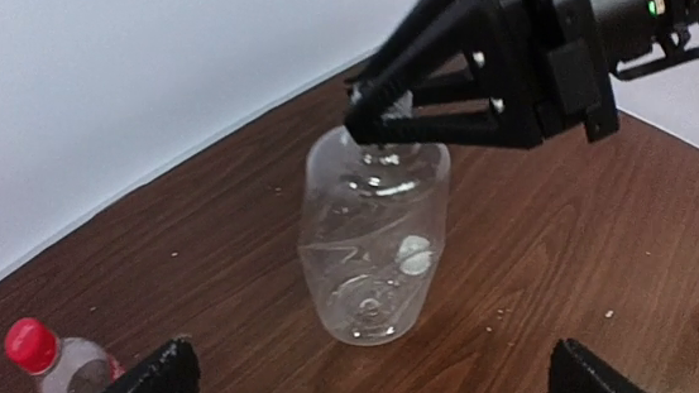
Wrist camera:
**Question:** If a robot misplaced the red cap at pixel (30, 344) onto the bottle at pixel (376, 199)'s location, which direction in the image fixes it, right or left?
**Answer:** Left.

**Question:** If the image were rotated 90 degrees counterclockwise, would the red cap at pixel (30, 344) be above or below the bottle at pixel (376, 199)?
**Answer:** Below.

